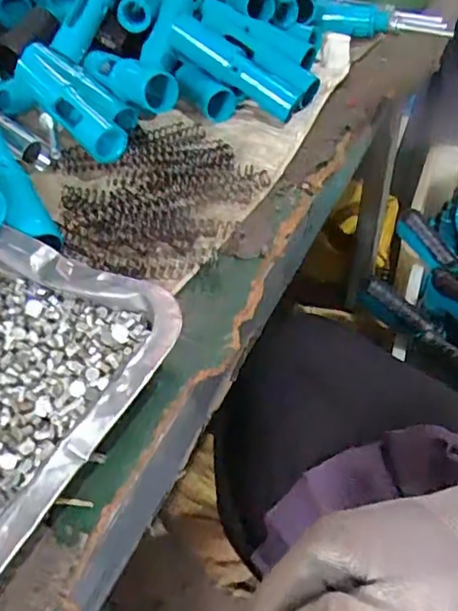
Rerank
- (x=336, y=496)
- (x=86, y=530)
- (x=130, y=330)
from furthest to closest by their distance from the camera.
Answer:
(x=336, y=496) → (x=130, y=330) → (x=86, y=530)

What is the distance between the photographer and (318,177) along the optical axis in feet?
1.428

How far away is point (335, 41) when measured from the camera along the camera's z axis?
565 mm

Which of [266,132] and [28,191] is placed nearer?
[28,191]

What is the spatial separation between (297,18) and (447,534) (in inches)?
19.37

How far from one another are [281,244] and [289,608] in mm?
216

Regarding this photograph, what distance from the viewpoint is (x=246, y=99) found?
481 mm

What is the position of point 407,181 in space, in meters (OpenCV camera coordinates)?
(0.366, -0.253, 1.165)

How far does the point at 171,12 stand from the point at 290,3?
12.0cm

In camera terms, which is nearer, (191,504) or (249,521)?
(249,521)

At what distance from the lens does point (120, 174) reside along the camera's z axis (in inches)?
15.70

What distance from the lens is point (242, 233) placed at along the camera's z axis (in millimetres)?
365

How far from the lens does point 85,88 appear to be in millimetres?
462

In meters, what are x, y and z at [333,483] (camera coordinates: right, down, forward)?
(0.071, 0.118, 0.398)

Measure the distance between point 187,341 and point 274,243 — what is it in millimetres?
101

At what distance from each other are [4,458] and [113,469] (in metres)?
0.047

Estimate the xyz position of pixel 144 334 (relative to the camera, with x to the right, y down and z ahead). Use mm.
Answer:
(-42, 14, 297)

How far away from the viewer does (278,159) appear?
1.435 ft

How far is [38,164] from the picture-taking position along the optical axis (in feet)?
1.431

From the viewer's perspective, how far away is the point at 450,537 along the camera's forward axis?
236 mm

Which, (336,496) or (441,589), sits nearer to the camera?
(441,589)

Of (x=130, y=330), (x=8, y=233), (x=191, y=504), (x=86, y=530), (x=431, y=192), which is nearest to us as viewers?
(x=86, y=530)

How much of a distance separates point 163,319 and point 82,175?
0.638 feet
